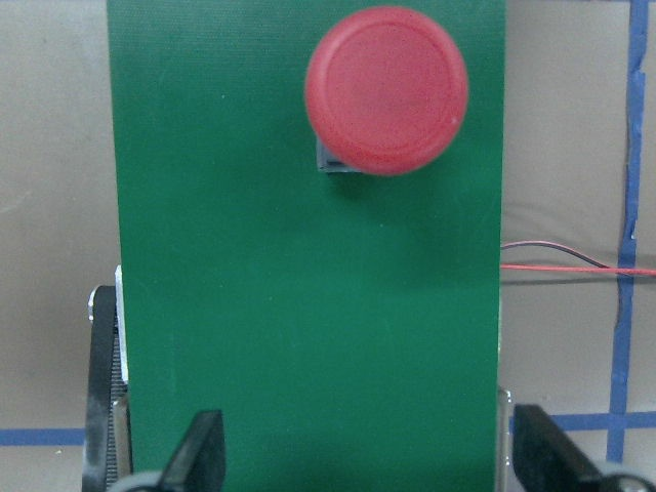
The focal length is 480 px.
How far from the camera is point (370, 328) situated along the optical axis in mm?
190

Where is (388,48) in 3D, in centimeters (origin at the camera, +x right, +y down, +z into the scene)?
(1.6, -5.3, 12.9)

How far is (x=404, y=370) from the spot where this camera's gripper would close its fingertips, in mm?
38

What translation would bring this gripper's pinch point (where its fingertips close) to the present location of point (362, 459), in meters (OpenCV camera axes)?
(0.002, 0.031, 0.037)

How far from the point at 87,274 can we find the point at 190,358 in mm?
105

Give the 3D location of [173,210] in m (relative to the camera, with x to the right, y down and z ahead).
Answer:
(-0.060, -0.014, 0.182)

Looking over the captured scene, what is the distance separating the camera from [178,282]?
185mm

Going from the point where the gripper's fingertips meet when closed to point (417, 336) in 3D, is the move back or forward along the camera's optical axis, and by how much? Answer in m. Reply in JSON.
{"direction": "forward", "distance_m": 0.031}

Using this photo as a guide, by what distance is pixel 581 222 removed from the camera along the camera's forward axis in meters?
0.262

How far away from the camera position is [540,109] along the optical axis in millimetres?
255

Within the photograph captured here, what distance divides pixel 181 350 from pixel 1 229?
0.466 ft

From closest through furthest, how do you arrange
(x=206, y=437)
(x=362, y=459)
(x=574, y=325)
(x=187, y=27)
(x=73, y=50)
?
(x=206, y=437), (x=187, y=27), (x=362, y=459), (x=73, y=50), (x=574, y=325)

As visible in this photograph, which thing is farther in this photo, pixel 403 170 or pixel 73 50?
pixel 73 50

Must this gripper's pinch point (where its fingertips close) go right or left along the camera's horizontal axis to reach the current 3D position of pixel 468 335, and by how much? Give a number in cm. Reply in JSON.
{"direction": "right", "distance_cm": 4.4}

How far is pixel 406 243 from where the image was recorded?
187 mm

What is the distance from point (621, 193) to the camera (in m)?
0.261

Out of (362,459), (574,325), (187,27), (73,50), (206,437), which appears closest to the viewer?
(206,437)

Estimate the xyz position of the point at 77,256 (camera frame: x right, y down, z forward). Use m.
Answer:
(-0.135, 0.006, 0.255)

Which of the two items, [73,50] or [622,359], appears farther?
[622,359]

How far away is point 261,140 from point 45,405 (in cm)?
20.1

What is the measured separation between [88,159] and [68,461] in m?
0.169

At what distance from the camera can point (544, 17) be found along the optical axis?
0.250 m

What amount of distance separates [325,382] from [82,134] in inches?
7.08

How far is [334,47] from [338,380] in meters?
0.125

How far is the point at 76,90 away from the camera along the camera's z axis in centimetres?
24.7

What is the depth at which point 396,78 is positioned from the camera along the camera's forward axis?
5.09 inches

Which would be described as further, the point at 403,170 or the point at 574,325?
the point at 574,325
